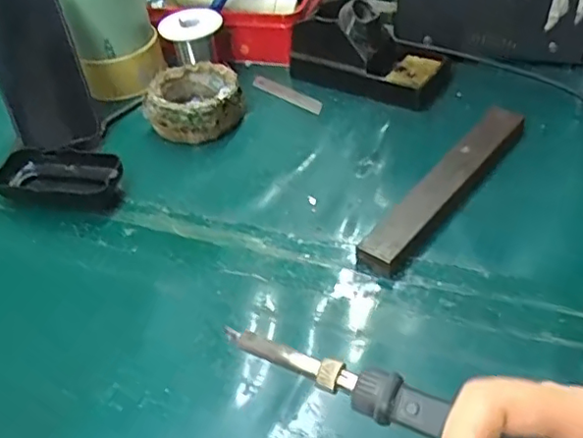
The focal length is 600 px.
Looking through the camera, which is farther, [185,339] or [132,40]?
[132,40]

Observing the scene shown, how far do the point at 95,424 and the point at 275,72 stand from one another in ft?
1.325

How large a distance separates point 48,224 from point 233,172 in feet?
0.520

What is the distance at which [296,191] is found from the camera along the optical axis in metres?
0.496

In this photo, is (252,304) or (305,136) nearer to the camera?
(252,304)

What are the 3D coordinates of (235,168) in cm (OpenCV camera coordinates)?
(-4.9, -4.4, 52.9)

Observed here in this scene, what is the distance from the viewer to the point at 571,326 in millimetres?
377

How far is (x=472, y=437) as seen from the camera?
19.9 centimetres

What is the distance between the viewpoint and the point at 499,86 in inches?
22.19

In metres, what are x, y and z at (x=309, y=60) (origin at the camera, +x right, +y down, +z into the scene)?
(0.018, -0.159, 0.605)

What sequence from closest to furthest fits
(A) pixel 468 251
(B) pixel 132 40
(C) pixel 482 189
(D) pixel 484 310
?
1. (D) pixel 484 310
2. (A) pixel 468 251
3. (C) pixel 482 189
4. (B) pixel 132 40

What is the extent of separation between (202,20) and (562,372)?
461 mm

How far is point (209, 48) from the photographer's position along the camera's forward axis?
61.4 cm

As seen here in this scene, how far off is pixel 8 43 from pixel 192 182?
0.204 m

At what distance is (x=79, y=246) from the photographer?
0.472 metres

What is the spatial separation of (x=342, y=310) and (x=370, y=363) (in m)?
0.040

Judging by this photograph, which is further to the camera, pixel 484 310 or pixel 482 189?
pixel 482 189

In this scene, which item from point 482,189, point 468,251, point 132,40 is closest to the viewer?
point 468,251

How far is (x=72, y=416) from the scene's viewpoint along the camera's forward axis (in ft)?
1.195

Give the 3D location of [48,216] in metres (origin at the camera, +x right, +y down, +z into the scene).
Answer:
(-0.203, -0.002, 0.504)

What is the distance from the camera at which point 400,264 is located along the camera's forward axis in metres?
0.432

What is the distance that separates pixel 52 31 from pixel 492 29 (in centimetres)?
41.8

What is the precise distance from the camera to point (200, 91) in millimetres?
610
